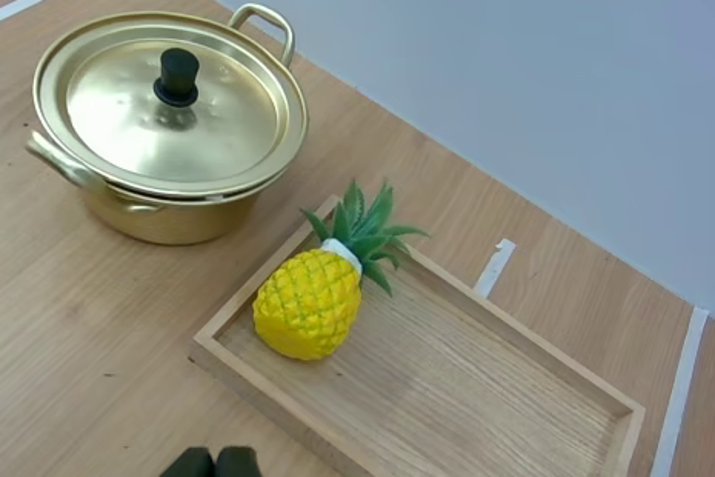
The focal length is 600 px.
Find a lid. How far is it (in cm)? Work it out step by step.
Pixel: (169, 103)
Edge pixels: (36, 105), (305, 105)
Apparent span = 305 - 36 = 269 px
True span: about 16.8 cm
Distance from the camera = focal length * true span / apparent span = 600 * 16.8 / 269 = 37.5 cm
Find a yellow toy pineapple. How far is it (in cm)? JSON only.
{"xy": [306, 305], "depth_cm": 33.0}
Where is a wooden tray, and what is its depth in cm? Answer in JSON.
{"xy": [488, 439], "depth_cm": 37.7}
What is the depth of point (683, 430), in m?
0.426
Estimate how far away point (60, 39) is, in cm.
38.0
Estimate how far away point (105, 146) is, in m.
0.348
